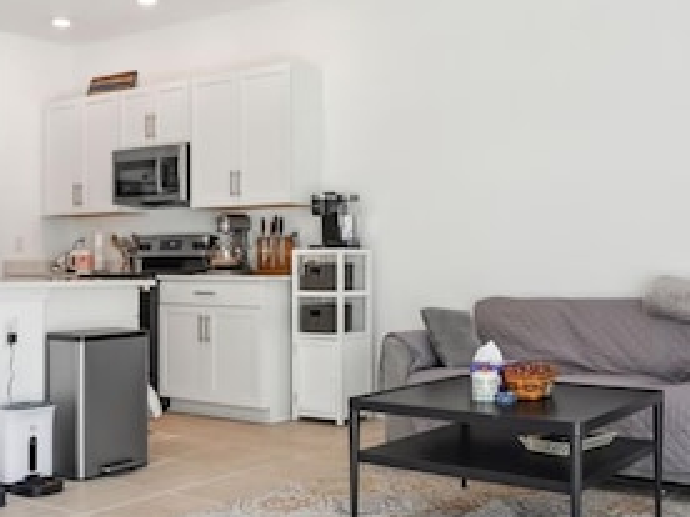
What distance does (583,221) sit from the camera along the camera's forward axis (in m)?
5.14

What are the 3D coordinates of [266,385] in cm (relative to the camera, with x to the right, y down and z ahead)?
(-49, 79, 577)

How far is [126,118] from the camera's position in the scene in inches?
278

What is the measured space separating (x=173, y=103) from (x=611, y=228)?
10.9 feet

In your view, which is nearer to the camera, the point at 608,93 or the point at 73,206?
the point at 608,93

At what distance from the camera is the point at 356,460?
3.34m

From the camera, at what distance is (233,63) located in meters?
6.66

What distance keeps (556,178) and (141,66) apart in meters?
3.59

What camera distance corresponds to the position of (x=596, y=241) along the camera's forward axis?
5086mm

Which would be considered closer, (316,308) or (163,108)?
(316,308)

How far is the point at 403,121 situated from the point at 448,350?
173 centimetres

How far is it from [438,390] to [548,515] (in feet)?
2.10

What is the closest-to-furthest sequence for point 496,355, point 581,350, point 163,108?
1. point 496,355
2. point 581,350
3. point 163,108

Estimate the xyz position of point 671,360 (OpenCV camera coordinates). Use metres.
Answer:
(1.55, 0.49, 4.43)

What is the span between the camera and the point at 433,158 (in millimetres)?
5741

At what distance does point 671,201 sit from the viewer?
4.85 metres

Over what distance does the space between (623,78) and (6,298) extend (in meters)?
3.32

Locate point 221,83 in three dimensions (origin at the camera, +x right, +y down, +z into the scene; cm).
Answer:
(-85, -120, 644)

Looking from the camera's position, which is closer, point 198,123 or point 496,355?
point 496,355

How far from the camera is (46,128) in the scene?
7621 mm

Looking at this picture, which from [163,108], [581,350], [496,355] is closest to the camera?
[496,355]

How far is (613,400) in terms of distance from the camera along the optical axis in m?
3.38

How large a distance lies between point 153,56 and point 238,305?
2.39 meters
